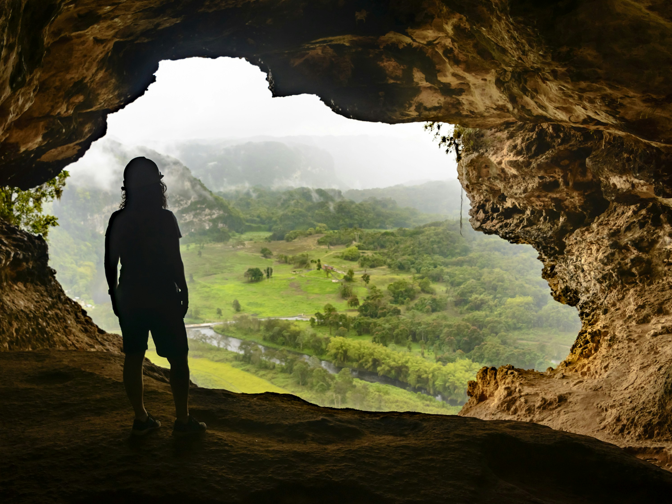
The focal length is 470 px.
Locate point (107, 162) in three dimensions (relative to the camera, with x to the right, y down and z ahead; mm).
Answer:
(-37127, -14558, 74257)

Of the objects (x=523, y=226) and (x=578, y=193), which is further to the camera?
(x=523, y=226)

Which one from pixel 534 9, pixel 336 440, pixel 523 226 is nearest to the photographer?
pixel 336 440

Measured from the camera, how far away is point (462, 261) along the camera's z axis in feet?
216

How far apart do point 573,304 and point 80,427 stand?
463 inches

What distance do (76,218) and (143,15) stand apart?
245 feet

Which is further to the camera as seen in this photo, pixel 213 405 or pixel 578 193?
pixel 578 193

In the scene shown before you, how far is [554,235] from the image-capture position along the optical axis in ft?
39.8

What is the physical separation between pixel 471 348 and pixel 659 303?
138 ft

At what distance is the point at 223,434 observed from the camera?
13.2 feet

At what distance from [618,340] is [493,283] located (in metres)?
55.0

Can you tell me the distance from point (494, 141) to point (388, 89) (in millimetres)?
3891

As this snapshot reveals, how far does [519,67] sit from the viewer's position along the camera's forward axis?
23.2 ft

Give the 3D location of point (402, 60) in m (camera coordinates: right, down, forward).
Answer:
(1.21, -3.54, 8.79)

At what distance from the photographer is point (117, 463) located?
3.14 metres

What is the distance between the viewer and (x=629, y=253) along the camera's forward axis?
999 cm

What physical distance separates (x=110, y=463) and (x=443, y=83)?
26.6 ft

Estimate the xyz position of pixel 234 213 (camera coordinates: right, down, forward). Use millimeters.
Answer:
(-15794, -5926, 72201)

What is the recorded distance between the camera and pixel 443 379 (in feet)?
142

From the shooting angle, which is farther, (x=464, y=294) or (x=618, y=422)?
(x=464, y=294)

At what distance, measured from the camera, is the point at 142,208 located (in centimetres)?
353

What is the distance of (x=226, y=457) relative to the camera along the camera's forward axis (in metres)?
3.47

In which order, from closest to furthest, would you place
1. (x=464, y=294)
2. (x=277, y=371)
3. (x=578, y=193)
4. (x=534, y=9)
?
1. (x=534, y=9)
2. (x=578, y=193)
3. (x=277, y=371)
4. (x=464, y=294)
